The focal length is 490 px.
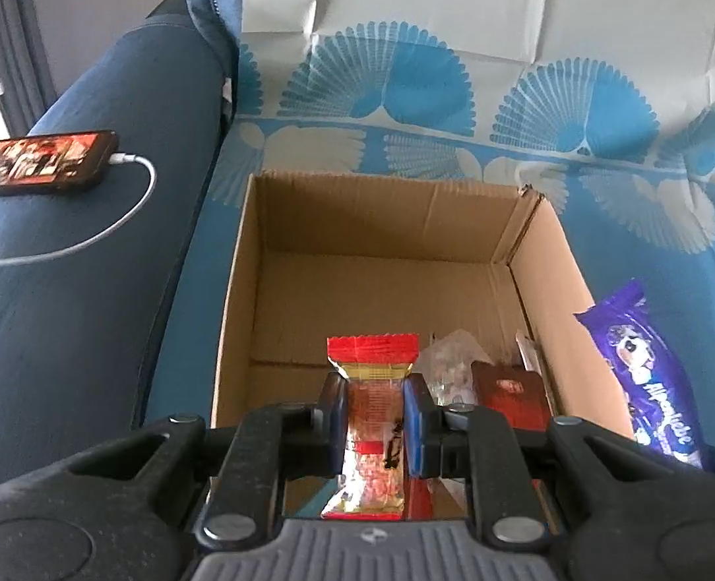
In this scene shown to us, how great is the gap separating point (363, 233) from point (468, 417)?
15.79 inches

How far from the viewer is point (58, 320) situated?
30.3cm

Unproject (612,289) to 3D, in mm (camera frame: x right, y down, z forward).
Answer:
(313, 1, 546)

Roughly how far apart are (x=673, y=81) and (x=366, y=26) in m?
0.48

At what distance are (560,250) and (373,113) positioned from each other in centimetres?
35.9

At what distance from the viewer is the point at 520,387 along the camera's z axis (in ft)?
1.27

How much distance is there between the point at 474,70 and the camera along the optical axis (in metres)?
0.62

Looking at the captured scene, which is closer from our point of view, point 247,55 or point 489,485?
point 489,485

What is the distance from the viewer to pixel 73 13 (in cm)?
73.2

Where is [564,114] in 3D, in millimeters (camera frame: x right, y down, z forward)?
(304, -257, 640)

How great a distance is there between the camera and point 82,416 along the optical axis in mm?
300

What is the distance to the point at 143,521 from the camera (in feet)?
0.19

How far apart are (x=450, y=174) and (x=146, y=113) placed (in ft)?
1.29

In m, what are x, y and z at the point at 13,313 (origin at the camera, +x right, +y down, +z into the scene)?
(-0.240, 0.019, 0.280)

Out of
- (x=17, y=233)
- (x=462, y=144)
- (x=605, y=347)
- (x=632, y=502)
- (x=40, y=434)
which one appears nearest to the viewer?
(x=632, y=502)

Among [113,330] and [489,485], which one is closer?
[489,485]

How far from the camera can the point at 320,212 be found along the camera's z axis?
46.9 cm

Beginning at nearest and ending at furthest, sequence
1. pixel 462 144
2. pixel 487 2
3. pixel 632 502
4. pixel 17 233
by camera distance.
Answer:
pixel 632 502
pixel 17 233
pixel 487 2
pixel 462 144

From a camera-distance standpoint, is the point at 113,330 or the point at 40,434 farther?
the point at 113,330

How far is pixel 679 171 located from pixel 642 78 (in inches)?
6.87

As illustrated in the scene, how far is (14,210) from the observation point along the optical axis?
0.33m

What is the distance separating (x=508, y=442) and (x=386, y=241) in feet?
1.38

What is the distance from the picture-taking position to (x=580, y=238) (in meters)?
0.59
